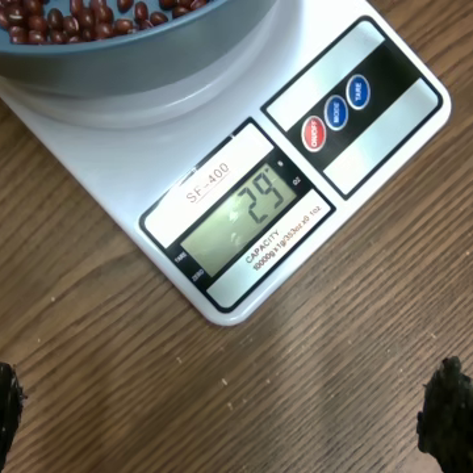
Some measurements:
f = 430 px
Compute the position of the display relative to the camera in cm. Axis convention: x right, y down, z forward. (1.2, -1.5, 18.4)
